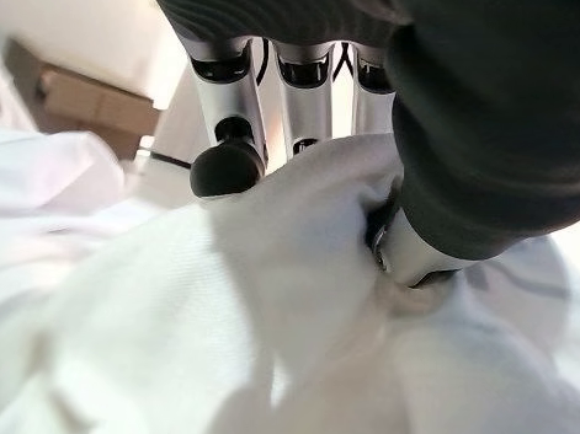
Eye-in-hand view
Q1. Checking: how far is the point at (514, 143) from my camera right now? Round it. Write numbers in words.
A1. four centimetres

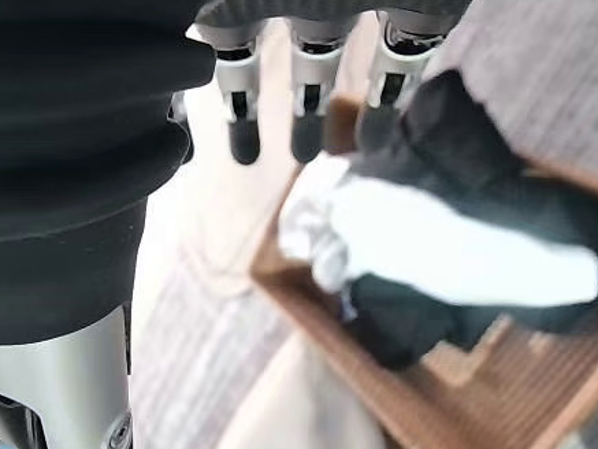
Q2. Checking: how far is the point at (340, 203) from my camera right now? Round it. Write numbers in words.
A2. forty-eight centimetres

